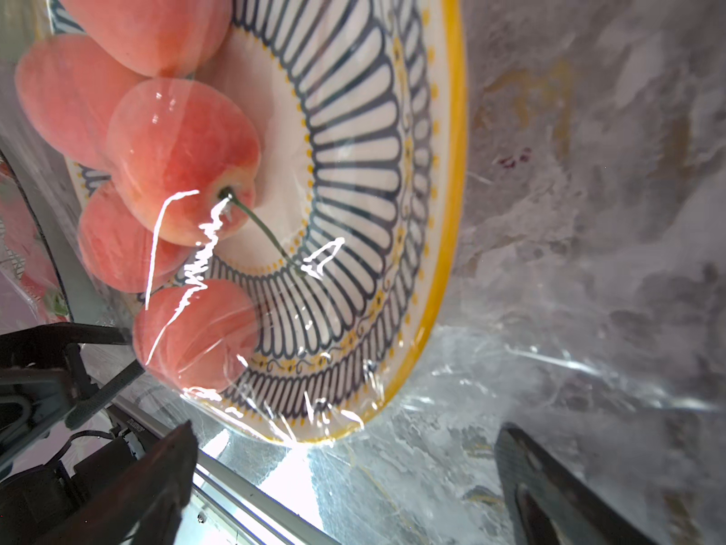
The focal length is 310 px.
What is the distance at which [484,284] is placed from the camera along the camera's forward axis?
95 millimetres

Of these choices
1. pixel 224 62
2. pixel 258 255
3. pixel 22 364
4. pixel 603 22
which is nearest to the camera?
pixel 603 22

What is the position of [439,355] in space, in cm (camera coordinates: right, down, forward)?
(2.7, 2.7, 11.1)

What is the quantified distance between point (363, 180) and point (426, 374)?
0.070 m

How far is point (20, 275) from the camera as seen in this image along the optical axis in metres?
0.271

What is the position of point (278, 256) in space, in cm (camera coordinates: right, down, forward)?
(-3.8, -0.7, 13.3)

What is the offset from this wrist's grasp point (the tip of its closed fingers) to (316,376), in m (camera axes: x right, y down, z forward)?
(-0.013, -0.010, 0.029)

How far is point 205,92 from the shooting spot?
102 millimetres

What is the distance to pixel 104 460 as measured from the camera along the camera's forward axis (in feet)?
1.155

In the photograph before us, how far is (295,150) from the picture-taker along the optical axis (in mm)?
113

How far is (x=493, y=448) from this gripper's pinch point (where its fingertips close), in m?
0.055

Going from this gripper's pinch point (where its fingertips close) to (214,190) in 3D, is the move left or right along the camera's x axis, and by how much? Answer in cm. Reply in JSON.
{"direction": "left", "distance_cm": 4.7}

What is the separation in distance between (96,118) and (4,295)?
63.1 centimetres

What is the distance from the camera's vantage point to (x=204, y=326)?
0.434 feet

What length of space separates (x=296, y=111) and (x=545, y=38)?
75mm

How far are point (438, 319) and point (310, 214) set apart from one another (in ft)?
0.198

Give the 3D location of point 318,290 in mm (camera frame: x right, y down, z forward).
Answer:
(-19, 7, 126)

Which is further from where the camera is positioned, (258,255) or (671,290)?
(258,255)

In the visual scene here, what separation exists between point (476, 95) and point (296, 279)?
90mm

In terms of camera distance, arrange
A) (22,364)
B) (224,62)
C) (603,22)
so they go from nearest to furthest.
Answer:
(603,22)
(224,62)
(22,364)

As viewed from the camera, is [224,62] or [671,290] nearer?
[671,290]

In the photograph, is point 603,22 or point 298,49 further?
point 298,49

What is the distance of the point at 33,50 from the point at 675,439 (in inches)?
9.42

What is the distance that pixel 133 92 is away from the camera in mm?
100

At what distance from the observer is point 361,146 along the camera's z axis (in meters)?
0.100

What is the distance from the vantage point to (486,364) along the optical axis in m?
0.103

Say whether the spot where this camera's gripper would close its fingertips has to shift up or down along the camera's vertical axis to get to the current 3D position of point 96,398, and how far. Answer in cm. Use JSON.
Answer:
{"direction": "down", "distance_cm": 2.8}
